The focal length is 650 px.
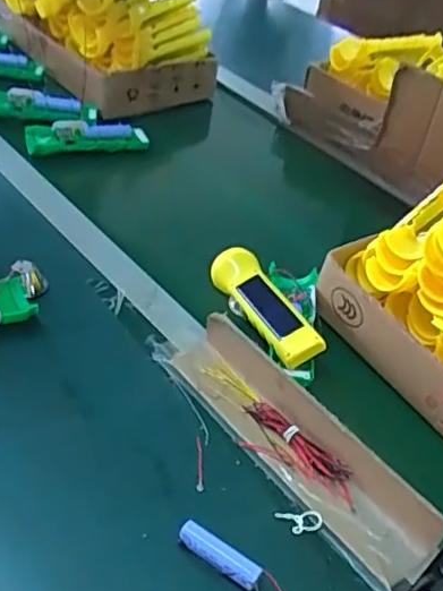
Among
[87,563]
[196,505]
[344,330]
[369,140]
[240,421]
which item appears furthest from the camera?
[369,140]

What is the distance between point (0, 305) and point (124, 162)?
2.102 feet

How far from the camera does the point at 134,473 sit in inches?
20.59

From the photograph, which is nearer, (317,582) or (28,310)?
(317,582)

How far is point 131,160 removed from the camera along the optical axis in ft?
3.906

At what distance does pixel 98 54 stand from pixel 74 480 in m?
0.742

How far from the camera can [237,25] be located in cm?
154.1

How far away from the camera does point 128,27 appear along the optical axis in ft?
3.320

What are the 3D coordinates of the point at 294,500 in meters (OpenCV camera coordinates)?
(0.059, 0.168, 0.520)

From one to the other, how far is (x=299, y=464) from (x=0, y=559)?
251 mm

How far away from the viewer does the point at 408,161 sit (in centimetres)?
92.6

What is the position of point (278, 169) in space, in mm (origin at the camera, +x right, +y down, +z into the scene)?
(95, -213, 1153)

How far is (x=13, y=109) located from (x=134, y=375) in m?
0.557

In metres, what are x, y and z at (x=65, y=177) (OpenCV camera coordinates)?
(-0.283, -0.210, 1.179)

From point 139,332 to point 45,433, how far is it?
14.9 cm

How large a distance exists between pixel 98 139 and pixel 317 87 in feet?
1.159

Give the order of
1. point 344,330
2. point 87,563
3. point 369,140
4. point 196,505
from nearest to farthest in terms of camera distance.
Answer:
point 87,563, point 196,505, point 344,330, point 369,140

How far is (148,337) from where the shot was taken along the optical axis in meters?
0.643

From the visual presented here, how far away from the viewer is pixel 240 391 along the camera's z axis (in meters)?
0.593

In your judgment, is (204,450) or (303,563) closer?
(303,563)

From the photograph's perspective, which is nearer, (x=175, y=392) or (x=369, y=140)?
(x=175, y=392)

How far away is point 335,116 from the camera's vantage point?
3.376 feet

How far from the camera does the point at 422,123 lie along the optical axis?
891 millimetres
